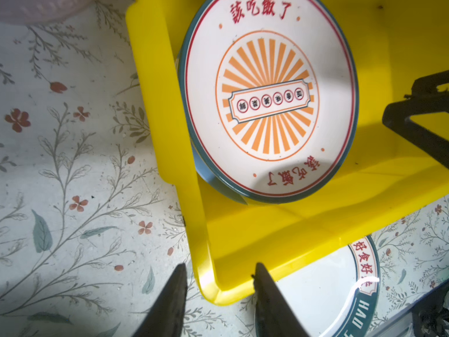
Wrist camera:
fingertips to the yellow plastic bin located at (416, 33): 10.5 in to the right, 4.6 in up and 9.5 in forward
